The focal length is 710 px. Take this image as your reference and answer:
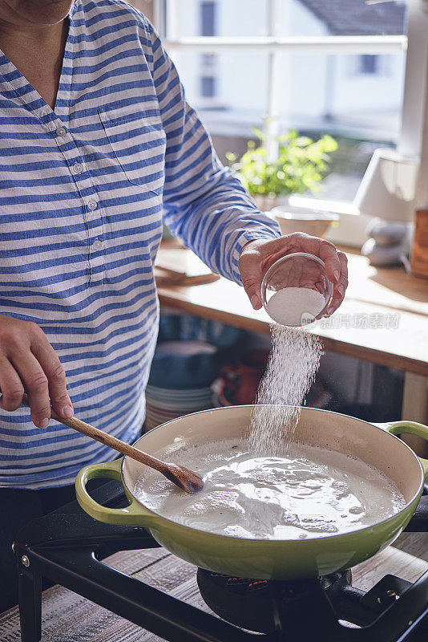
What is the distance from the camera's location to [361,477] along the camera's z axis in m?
0.82

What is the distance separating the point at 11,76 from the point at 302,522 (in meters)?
0.71

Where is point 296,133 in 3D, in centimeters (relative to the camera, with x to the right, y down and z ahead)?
(30, -67, 254)

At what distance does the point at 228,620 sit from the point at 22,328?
0.36 meters

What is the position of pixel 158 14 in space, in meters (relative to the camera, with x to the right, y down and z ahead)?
(-0.23, -1.28, 2.94)

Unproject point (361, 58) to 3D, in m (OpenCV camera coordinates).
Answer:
(0.51, -0.91, 2.44)

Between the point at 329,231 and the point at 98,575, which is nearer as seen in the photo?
the point at 98,575

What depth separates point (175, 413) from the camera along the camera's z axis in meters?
2.19

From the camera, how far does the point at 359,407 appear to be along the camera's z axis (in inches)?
76.4

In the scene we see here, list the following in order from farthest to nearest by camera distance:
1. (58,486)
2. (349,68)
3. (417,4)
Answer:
(349,68) → (417,4) → (58,486)

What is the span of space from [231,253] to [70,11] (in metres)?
0.43

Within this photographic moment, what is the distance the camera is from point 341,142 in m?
2.56

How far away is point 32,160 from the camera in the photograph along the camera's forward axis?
976 millimetres

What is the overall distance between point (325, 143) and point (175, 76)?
4.48 ft

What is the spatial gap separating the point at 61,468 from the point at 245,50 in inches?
82.5

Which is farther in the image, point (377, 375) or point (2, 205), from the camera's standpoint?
point (377, 375)

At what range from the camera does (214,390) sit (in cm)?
221

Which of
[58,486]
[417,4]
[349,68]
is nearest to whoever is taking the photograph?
[58,486]

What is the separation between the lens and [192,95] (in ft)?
9.95

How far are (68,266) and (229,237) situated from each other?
0.27 metres

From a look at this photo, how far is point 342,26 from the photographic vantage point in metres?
2.46

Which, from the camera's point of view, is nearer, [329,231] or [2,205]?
[2,205]

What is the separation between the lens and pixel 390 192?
2.14 m
